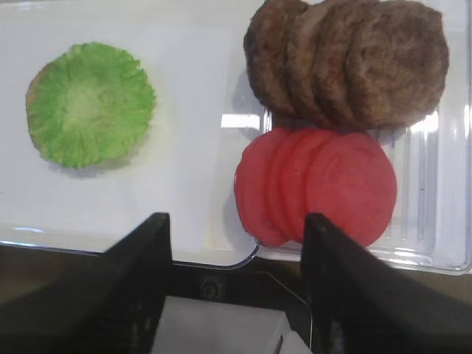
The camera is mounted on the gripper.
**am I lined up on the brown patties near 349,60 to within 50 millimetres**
No.

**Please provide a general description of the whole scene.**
A white tray holds a green, leaf-like piece on the left, with overlapping round brown patties and round red slices on the right. Two dark gripper fingers are visible at the bottom of the view, somewhat out of focus.

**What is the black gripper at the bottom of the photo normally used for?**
Grasping and moving objects

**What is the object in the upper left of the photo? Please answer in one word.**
Lettuce

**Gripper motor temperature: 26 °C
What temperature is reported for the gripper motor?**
26 °C

